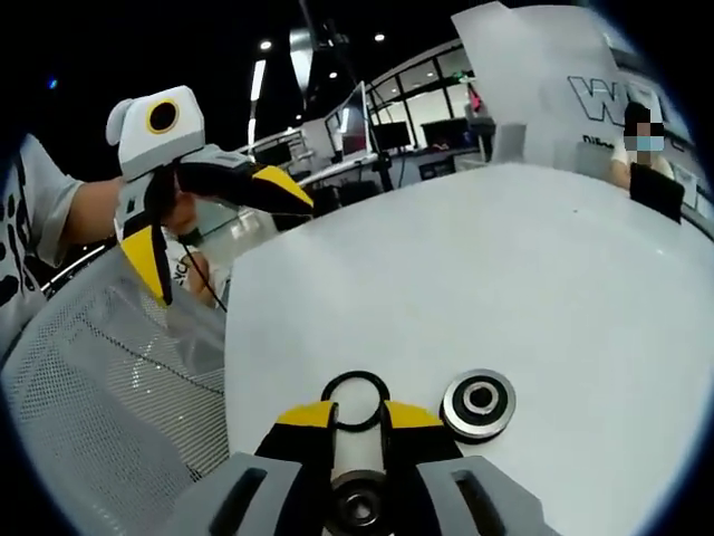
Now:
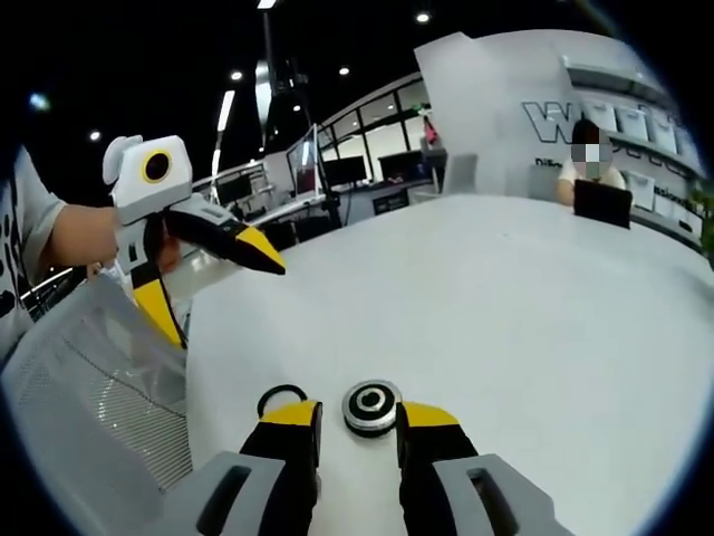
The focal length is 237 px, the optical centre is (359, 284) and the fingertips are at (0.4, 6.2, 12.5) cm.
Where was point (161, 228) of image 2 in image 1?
[172, 183]
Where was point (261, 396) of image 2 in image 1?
[329, 382]
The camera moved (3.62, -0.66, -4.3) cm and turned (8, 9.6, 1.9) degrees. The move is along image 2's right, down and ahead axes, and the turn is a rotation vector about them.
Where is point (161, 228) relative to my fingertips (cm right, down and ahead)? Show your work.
Same point in image 1: (172, 183)
Lens distortion: too large to triangulate
Depth ≈ 16.1 cm
Right of the camera ≈ -18.8 cm
Down from the camera ≈ -5.3 cm
Offset = (right, down, depth) − fingertips = (-18.8, -5.3, 16.1) − (0.4, 6.2, 12.5) = (-19.2, -11.5, 3.6) cm
Between the fingers? no
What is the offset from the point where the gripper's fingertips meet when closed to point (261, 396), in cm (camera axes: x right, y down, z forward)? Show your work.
Same point in image 1: (329, 382)
Lens distortion: too large to triangulate
Depth ≈ 18.4 cm
Right of the camera ≈ -8.9 cm
Down from the camera ≈ 10.2 cm
Offset = (right, down, depth) − fingertips = (-8.9, 10.2, 18.4) − (0.4, 6.2, 12.5) = (-9.3, 4.0, 5.9) cm
Between the fingers? no
